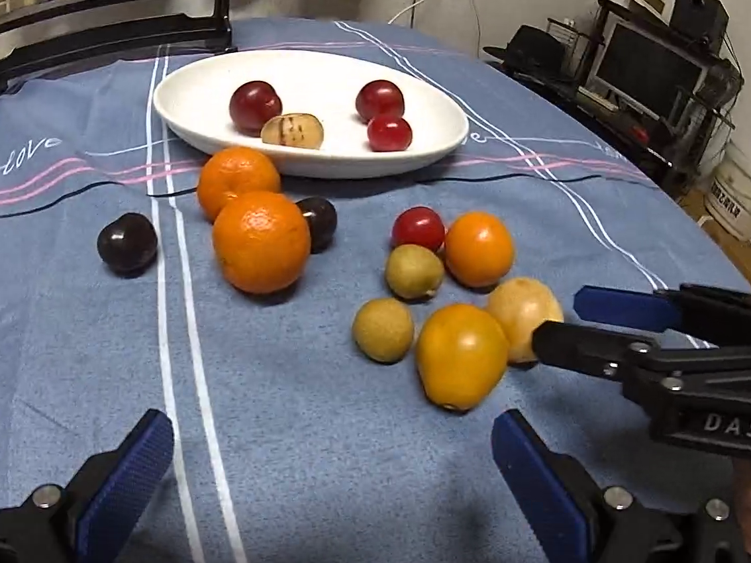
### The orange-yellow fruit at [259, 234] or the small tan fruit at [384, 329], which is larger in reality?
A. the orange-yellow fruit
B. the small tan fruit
A

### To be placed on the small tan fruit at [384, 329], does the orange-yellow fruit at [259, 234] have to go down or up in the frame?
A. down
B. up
A

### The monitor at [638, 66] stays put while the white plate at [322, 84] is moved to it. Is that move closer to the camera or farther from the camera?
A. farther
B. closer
A

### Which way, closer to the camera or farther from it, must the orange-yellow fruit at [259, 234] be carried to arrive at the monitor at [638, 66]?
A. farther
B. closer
A

